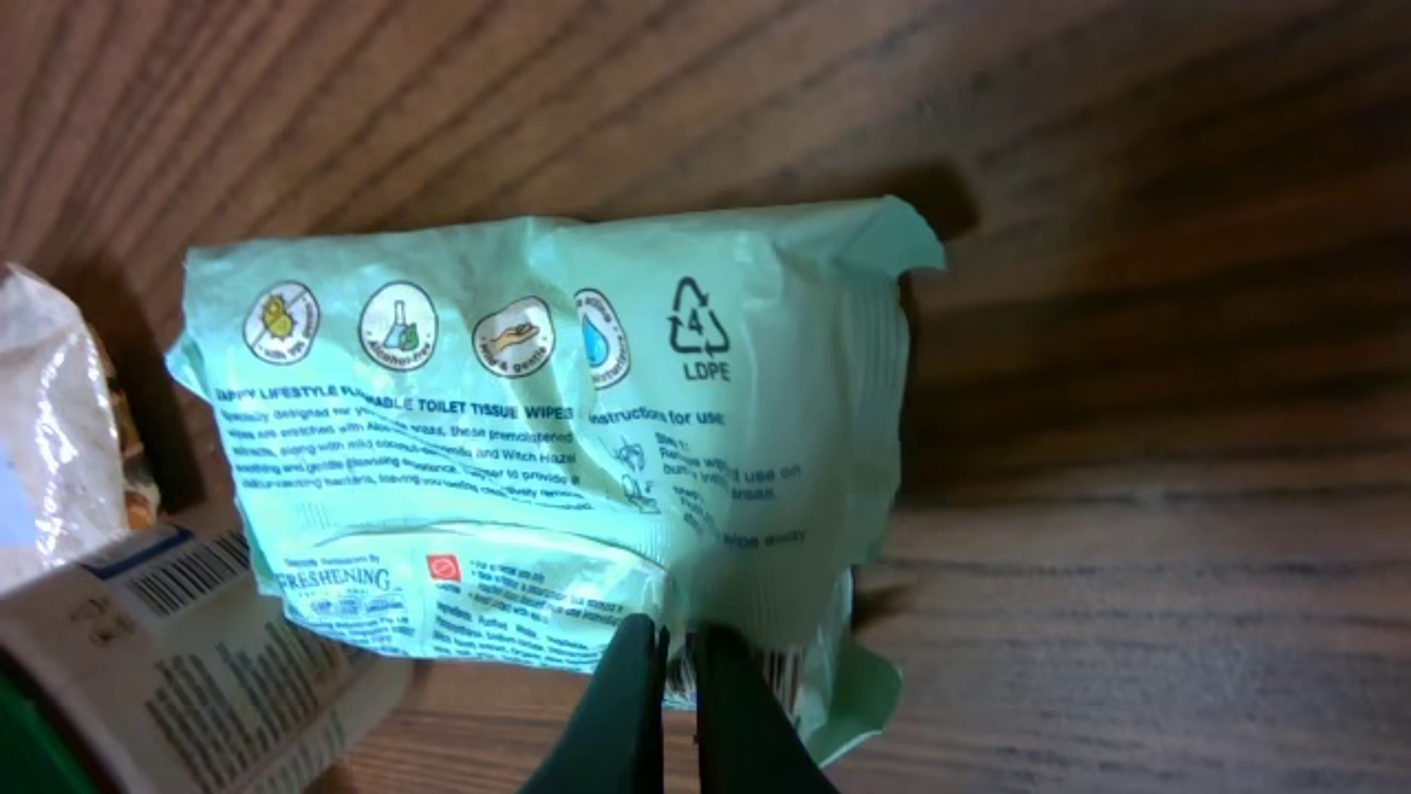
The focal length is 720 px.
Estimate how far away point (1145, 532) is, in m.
0.089
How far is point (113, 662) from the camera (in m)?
0.121
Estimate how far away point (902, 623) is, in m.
0.110
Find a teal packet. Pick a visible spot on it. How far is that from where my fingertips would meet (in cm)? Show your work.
Where the fingertips would meet: at (697, 656), depth ≈ 9.5 cm
Teal packet: at (556, 411), depth ≈ 9.6 cm
Forward = object depth − fingertip depth = 9.6 − 9.5 = 0.1 cm
Right of the fingertips ≈ -1.9 cm
Down from the fingertips ≈ -3.3 cm
Straight-line distance = √(forward² + right² + down²) = √(0.1² + (-1.9)² + (-3.3)²) = 3.8 cm
